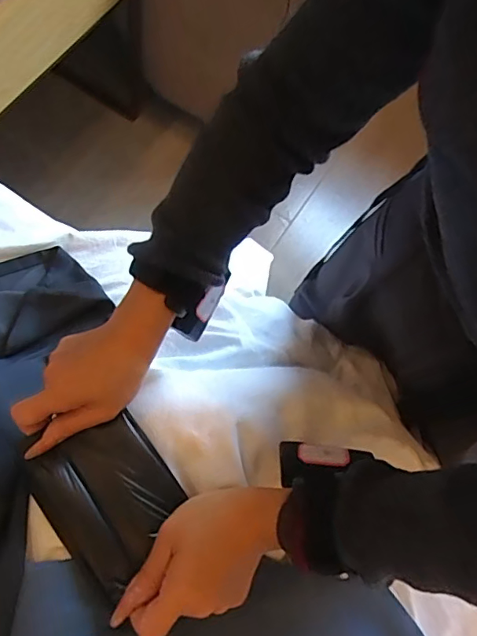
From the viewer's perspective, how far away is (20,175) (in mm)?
1203

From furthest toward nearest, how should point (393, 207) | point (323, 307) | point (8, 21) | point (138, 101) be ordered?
point (138, 101)
point (8, 21)
point (323, 307)
point (393, 207)

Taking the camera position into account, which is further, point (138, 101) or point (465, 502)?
point (138, 101)

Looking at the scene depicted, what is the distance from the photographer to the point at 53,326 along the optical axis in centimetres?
55.5

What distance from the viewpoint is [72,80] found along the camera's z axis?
1.403 metres

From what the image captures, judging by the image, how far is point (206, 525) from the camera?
35.8cm

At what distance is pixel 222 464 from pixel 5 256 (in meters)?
0.410

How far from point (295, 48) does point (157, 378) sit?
278mm

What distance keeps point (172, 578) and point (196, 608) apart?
0.080 ft

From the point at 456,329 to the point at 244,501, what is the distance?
21.8cm

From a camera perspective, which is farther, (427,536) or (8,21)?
(8,21)

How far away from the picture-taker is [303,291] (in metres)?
0.727

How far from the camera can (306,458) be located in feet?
1.324

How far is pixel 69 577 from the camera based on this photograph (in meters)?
0.358

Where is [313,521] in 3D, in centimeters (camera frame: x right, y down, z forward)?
(4.4, 13.0, 33.8)

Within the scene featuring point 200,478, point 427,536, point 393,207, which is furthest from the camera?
point 393,207

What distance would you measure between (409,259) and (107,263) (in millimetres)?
350

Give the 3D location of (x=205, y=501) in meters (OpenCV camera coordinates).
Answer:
(-0.027, 0.135, 0.372)

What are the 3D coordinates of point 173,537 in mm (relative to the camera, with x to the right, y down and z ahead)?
(-49, 156, 356)

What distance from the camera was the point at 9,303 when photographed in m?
0.568

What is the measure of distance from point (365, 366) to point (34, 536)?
42.4cm

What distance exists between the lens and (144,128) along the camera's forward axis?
4.740ft

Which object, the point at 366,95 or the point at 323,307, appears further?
the point at 323,307
